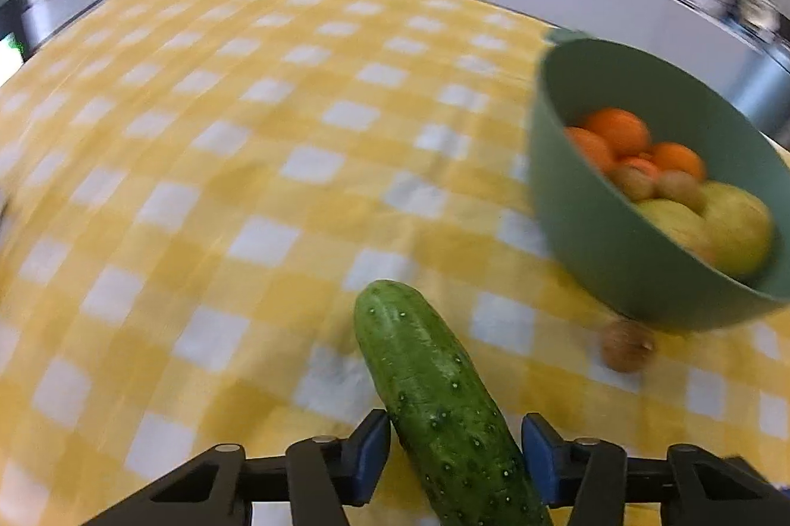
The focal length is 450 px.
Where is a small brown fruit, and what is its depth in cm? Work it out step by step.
Location: (626, 348)
Edge pixels: (613, 370), (637, 324)
Apparent size = √((637 - 613)² + (370 - 324)²) = 52 px
Actual size ≈ 2.5 cm
Distance = focal length · actual size / apparent size = 450 · 2.5 / 52 = 21.6 cm
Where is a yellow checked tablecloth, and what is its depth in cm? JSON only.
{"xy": [221, 188], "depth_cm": 20.6}
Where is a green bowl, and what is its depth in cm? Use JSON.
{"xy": [584, 229], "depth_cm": 18.4}
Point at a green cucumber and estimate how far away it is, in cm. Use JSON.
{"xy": [435, 402], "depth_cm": 14.0}
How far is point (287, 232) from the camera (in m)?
0.204
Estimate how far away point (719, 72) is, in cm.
127.9
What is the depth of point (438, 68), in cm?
30.3
